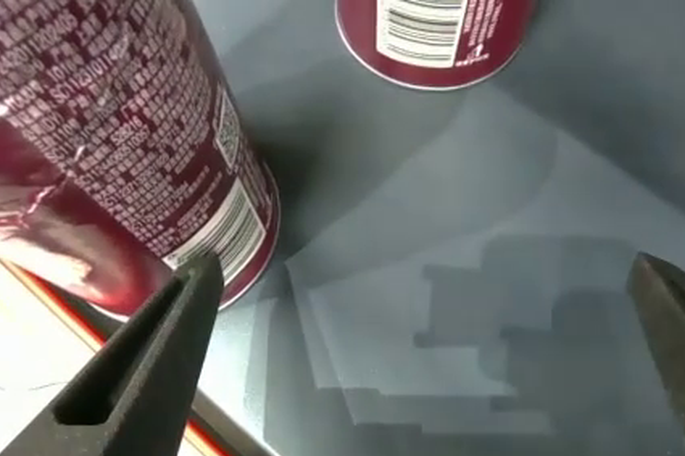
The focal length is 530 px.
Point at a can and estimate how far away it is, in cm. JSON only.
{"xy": [435, 45], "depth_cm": 16.1}
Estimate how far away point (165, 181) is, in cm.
10.7
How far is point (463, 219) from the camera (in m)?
0.174
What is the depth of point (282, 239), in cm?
17.2
